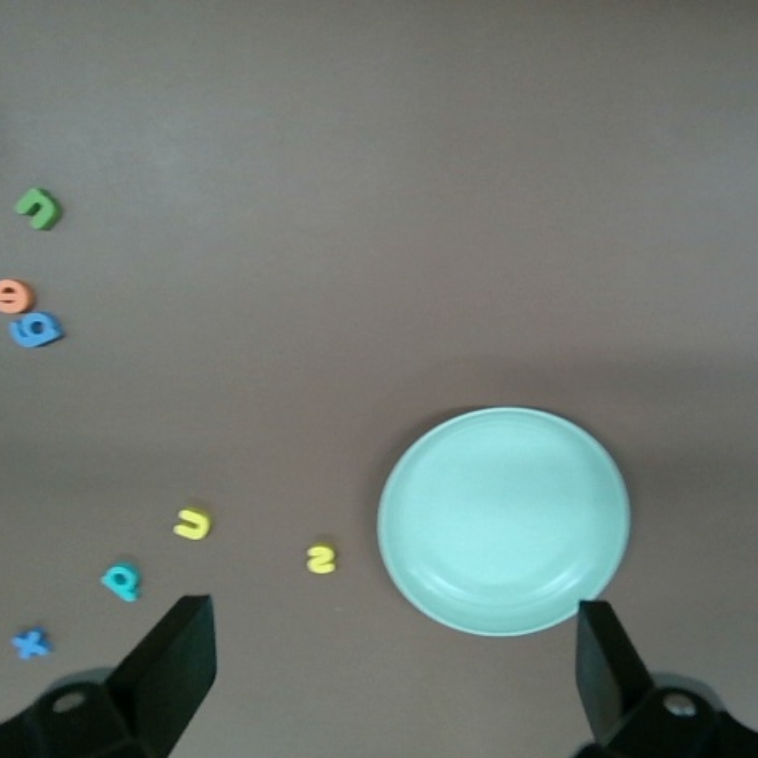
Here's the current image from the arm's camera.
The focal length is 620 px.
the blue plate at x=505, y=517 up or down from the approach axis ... down
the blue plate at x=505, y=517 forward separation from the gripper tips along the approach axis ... 34.2 cm
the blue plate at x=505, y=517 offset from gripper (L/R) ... right: 6.6 cm
